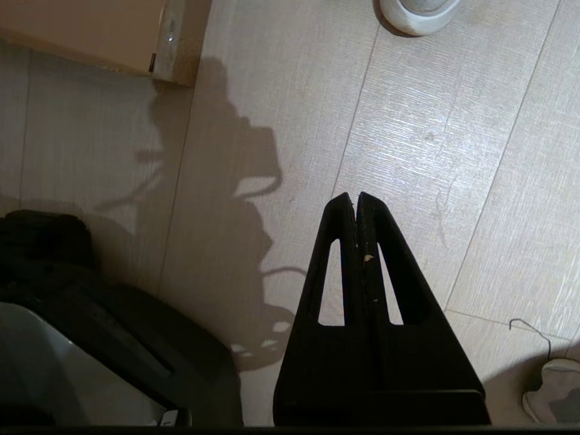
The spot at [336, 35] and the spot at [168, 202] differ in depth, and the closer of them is the spot at [336, 35].
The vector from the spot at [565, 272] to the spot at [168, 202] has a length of 57.2 centimeters.
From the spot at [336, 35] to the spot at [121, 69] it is 26.7 centimeters.
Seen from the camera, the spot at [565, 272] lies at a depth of 53.2 centimeters.
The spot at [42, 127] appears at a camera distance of 53.8 centimeters.
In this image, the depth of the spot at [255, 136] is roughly 51.8 centimeters.
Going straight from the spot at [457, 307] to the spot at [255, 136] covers 38.0 centimeters.
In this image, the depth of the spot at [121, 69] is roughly 49.8 centimeters.
